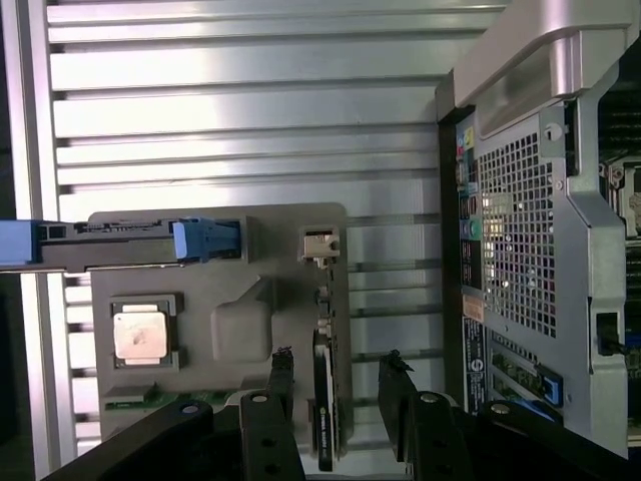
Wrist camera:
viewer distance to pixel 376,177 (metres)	0.341
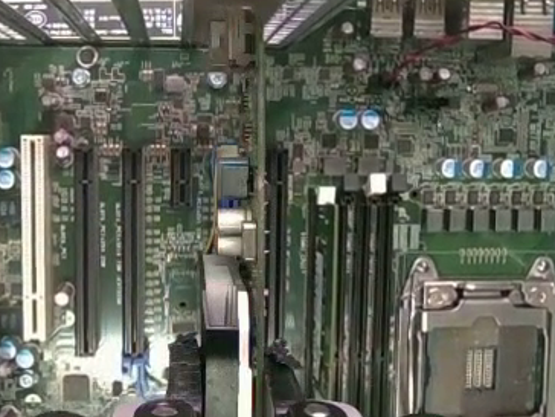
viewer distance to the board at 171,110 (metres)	0.253
